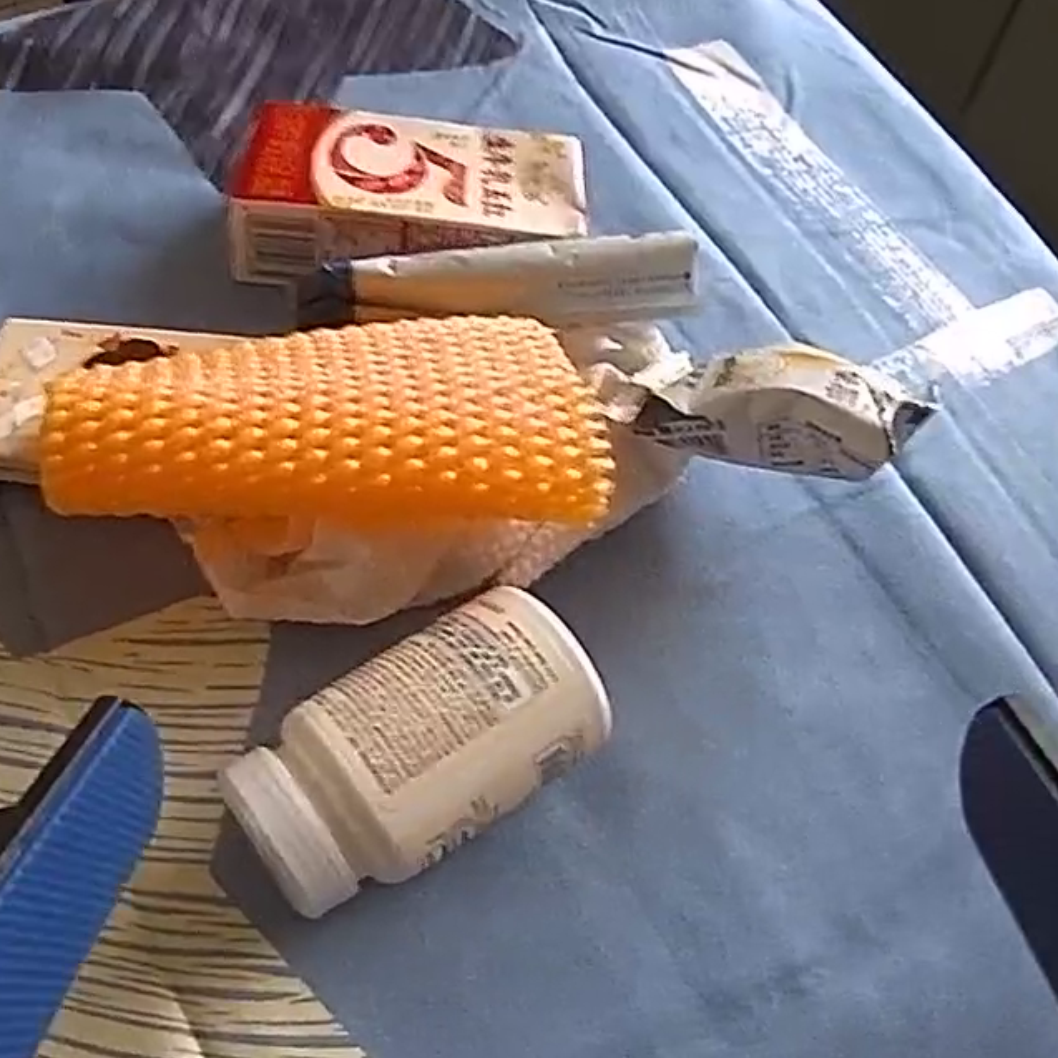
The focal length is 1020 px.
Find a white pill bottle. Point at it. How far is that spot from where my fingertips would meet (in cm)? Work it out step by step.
Where the fingertips would meet: at (557, 700), depth ≈ 13.1 cm
White pill bottle: at (431, 748), depth ≈ 20.9 cm
Forward = object depth - fingertip depth = 20.9 - 13.1 = 7.8 cm
Right of the fingertips ≈ -2.7 cm
Down from the fingertips ≈ 3.2 cm
Distance = sqrt(forward^2 + right^2 + down^2) = sqrt(7.8^2 + (-2.7)^2 + 3.2^2) = 8.9 cm
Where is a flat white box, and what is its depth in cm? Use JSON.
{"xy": [24, 391], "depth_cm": 27.1}
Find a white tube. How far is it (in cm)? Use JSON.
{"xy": [522, 278], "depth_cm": 30.6}
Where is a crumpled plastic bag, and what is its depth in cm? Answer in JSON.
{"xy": [356, 573], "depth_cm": 25.2}
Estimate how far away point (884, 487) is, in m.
0.331
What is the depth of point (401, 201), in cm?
31.6
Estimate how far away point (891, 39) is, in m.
1.006
